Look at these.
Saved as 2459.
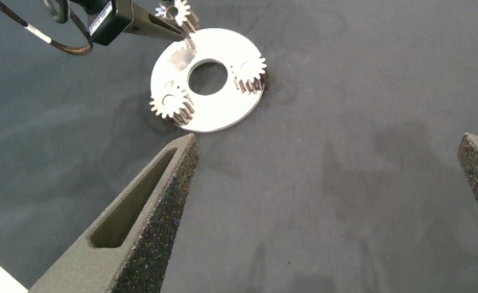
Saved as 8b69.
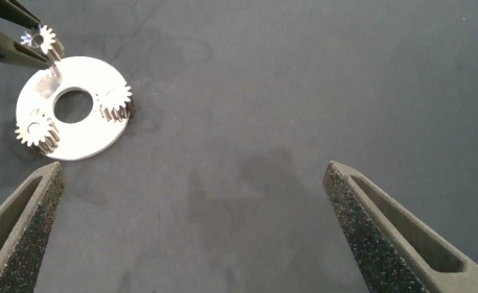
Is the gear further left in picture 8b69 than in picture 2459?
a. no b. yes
b
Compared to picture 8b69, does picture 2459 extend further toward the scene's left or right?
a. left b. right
a
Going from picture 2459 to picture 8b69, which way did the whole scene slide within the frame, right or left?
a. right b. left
b
